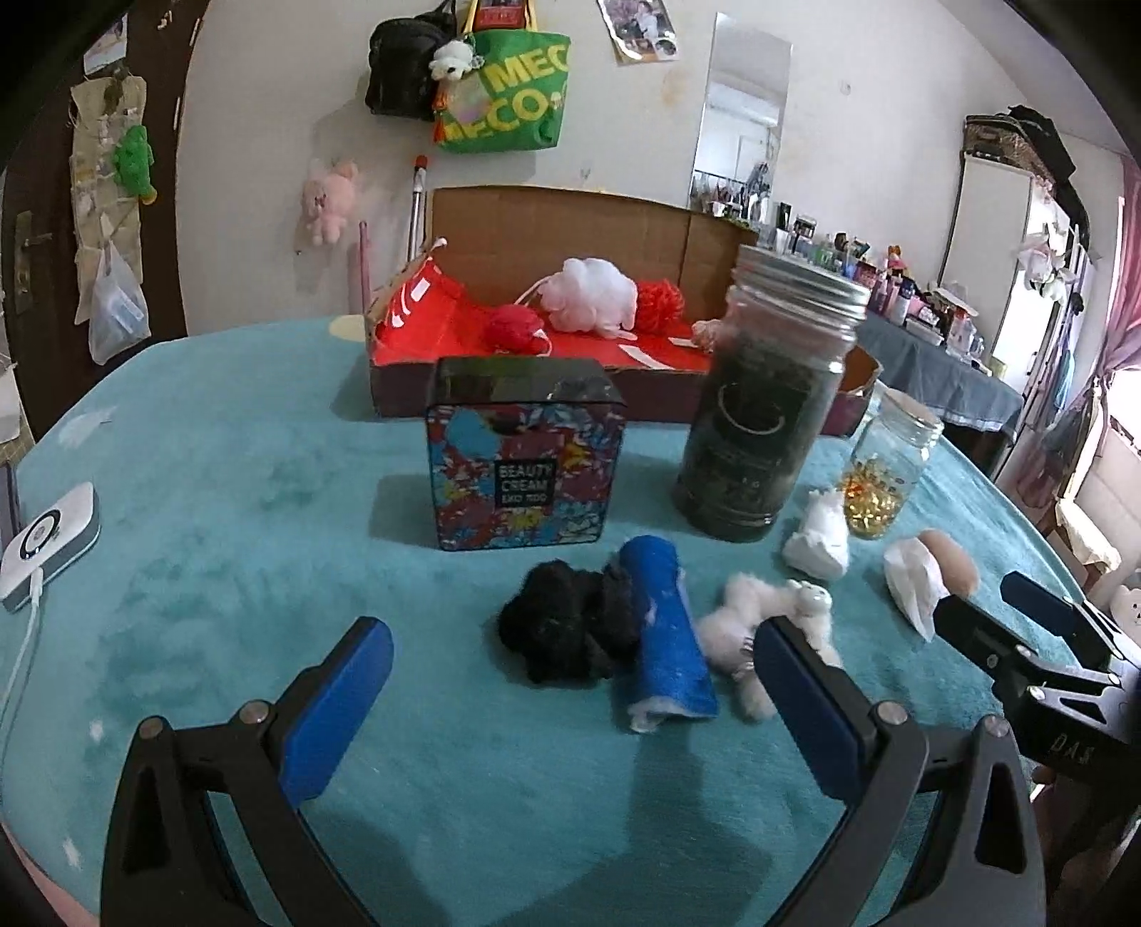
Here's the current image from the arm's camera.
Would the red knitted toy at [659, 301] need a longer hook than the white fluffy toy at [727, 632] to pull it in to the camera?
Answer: Yes
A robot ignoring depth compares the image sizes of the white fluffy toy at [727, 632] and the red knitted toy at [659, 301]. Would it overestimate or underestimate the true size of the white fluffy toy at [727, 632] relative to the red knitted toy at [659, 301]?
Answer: Overestimate
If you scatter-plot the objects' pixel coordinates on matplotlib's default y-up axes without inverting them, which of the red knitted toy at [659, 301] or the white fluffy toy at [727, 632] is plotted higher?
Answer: The white fluffy toy
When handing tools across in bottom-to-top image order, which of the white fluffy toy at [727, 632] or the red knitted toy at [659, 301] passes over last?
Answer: The red knitted toy
